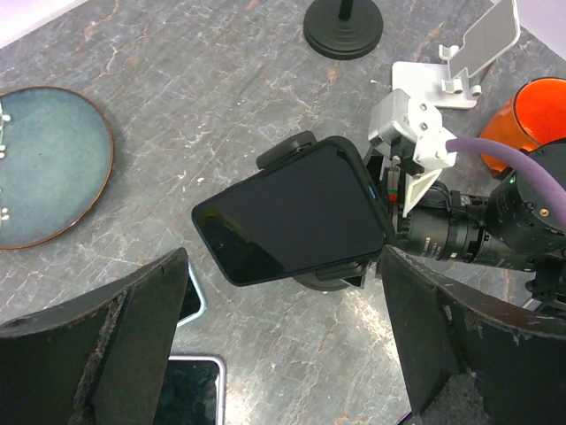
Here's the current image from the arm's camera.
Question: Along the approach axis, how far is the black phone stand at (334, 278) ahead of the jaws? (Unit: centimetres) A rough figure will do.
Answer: 4 cm.

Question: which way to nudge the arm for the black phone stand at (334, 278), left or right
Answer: Right.

